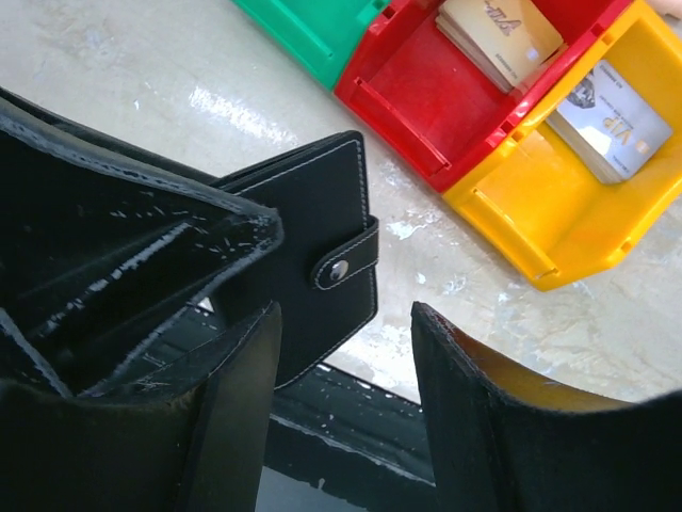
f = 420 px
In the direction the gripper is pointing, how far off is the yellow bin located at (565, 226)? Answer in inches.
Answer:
7.1 in
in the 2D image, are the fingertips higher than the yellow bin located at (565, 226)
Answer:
no
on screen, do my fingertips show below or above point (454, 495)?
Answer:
above
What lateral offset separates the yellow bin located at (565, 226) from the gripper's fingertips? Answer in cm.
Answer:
right 19.3 cm
